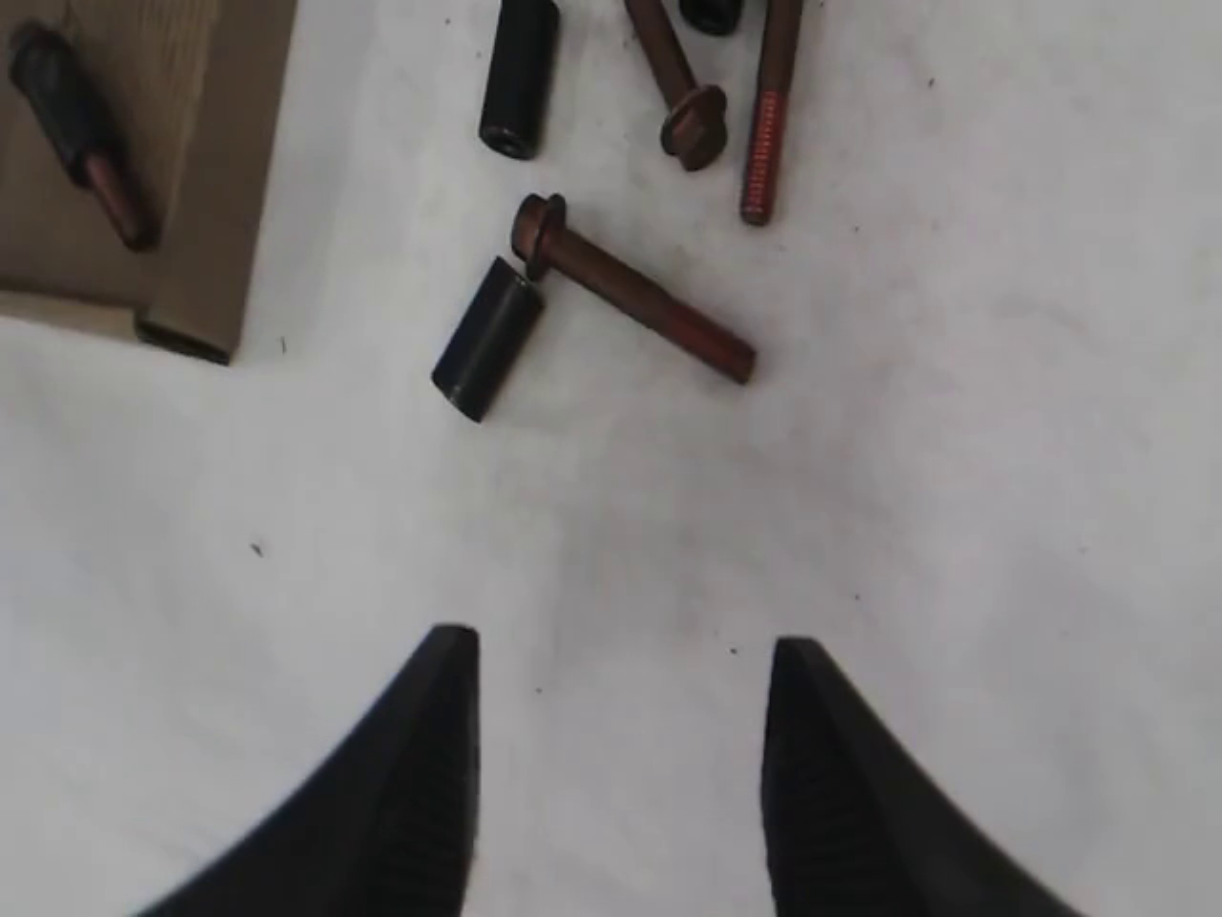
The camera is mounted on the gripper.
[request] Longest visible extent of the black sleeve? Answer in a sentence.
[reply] A ruler laid along the black sleeve would read about 3.5 centimeters.
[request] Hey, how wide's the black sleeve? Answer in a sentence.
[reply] Side to side, the width of the black sleeve is about 1.7 centimeters.
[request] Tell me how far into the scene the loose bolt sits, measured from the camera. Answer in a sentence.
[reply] The loose bolt sits 21.7 centimeters from the camera.
